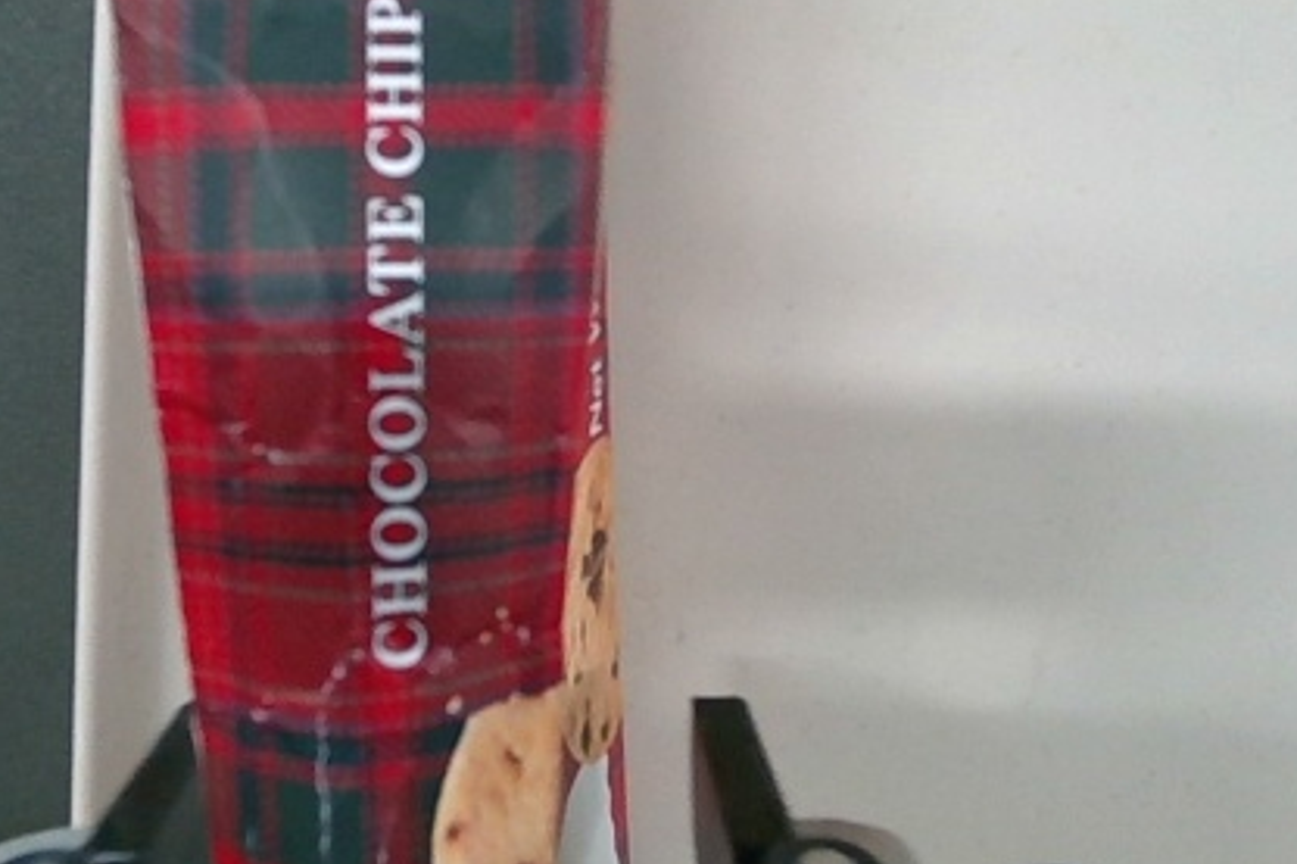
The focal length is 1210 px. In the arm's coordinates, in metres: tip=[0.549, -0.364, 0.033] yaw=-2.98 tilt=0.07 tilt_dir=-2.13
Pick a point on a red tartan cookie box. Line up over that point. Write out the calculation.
Red tartan cookie box: at (366, 297)
Where the gripper would land: (452, 734)
Error right in the picture ≈ -0.004 m
Error up in the picture ≈ 0.064 m
Picture right, in the arm's axes = (cos(yaw), sin(yaw)) = (cos(-2.98), sin(-2.98)) = (-0.987, -0.161)
Picture up, in the arm's axes = (-sin(yaw), cos(yaw)) = (0.161, -0.987)
Move = error right × picture right + error up × picture up = -0.004 × (-0.987, -0.161) + 0.064 × (0.161, -0.987) = (0.014, -0.063) m
Goal = tip + move = (0.549, -0.364) + (0.014, -0.063) = (0.563, -0.427) m
Distance to move = √(0.014² + (-0.063)²) = 0.065 m
Lined up before the move (within 0.02 m)? 0.065 ≥ 0.02, so no
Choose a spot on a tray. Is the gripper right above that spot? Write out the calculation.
Tray: at (1036, 204)
Where the gripper would land: (452, 734)
Error right in the picture ≈ 0.091 m
Error up in the picture ≈ 0.070 m
Picture right, in the arm's axes = (cos(yaw), sin(yaw)) = (cos(-2.98), sin(-2.98)) = (-0.987, -0.161)
Picture up, in the arm's axes = (-sin(yaw), cos(yaw)) = (0.161, -0.987)
Move = error right × picture right + error up × picture up = 0.091 × (-0.987, -0.161) + 0.070 × (0.161, -0.987) = (-0.079, -0.084) m
Goal = tip + move = (0.549, -0.364) + (-0.079, -0.084) = (0.470, -0.448) m
Distance to move = √((-0.079)² + (-0.084)²) = 0.115 m
Lined up (within 0.02 m)? 0.115 ≥ 0.02, so no
